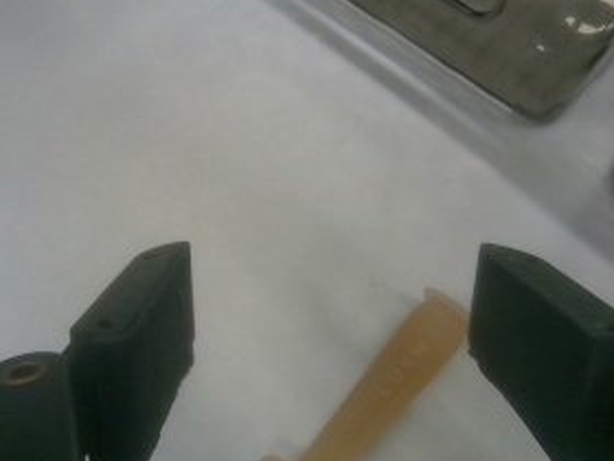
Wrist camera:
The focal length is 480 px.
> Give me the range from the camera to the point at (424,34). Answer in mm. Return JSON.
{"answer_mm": 192}
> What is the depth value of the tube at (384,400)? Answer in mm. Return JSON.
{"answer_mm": 153}
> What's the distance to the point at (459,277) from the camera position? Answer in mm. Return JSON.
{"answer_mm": 167}
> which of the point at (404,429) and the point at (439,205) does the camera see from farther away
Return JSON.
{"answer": "point at (439,205)"}
